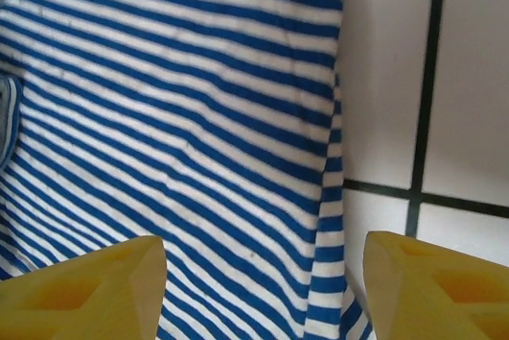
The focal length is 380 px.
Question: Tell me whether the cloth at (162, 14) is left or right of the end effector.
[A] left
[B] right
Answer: A

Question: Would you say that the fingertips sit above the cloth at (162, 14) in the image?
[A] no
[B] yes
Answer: A

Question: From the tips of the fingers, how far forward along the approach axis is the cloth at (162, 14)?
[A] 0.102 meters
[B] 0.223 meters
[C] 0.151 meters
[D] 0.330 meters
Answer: A

